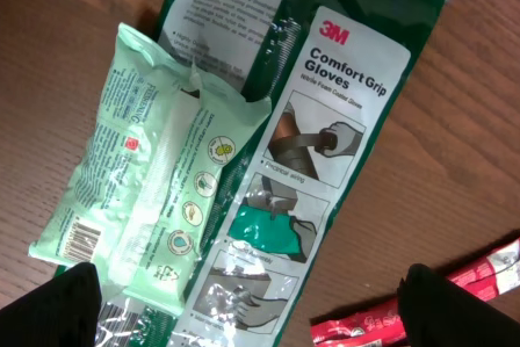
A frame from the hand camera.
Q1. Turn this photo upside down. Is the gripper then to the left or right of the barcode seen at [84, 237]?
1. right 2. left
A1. 2

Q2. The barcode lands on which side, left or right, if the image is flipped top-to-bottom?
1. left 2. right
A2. 1

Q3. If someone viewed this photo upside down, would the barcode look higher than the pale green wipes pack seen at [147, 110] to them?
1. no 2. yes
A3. 2

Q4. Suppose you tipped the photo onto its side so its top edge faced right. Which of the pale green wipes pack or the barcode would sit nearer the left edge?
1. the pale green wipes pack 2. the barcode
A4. 2

